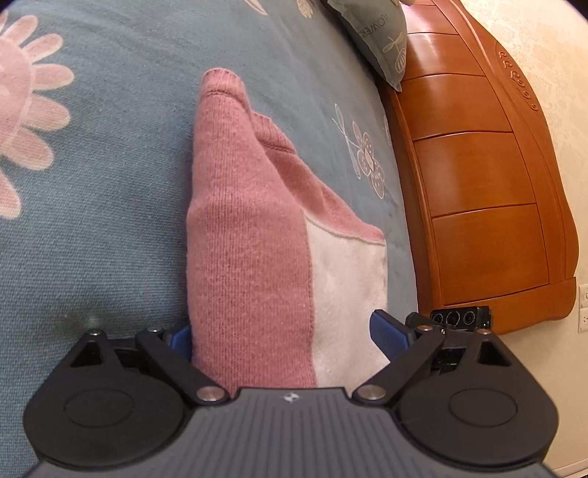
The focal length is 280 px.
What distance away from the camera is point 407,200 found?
756 mm

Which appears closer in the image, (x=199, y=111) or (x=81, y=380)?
(x=81, y=380)

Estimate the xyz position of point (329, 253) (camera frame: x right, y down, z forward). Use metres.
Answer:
(0.025, 0.000, 0.188)

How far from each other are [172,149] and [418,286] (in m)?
0.744

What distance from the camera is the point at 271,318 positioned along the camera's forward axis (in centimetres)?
11.6

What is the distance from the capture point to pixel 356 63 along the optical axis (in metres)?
0.623

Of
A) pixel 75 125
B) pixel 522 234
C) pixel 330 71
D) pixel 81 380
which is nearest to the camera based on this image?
pixel 81 380

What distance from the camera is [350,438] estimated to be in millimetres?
48

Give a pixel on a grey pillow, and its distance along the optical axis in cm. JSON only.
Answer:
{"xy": [379, 40], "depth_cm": 59.4}

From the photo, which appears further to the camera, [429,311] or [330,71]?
[429,311]

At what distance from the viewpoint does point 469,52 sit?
69.0cm

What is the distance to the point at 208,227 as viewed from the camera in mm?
107

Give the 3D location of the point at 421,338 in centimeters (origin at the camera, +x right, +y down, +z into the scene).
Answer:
(4.8, 3.1, 9.0)

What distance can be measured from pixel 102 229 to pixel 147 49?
0.115m

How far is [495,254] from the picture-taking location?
642mm

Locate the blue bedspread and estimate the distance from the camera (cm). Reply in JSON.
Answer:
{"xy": [91, 220], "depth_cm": 9.2}

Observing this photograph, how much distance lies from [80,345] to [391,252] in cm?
52.1

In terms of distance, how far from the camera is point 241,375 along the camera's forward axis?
0.337 ft

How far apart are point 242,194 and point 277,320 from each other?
0.186 ft

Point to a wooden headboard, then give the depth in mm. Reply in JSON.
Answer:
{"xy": [477, 176], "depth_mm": 678}
